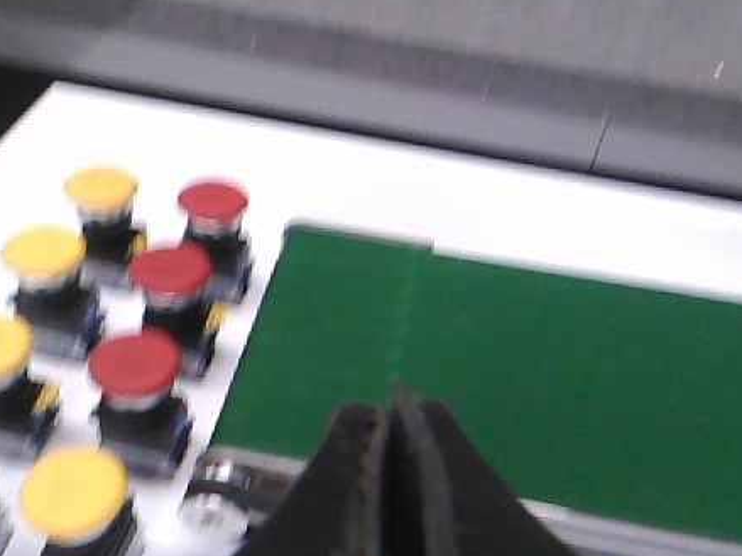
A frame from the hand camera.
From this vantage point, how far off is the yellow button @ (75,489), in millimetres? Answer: 311
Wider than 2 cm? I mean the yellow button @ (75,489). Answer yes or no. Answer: Yes.
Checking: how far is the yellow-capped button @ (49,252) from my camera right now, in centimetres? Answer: 39.9
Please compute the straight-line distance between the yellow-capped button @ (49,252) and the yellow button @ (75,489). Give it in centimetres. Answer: 13.4
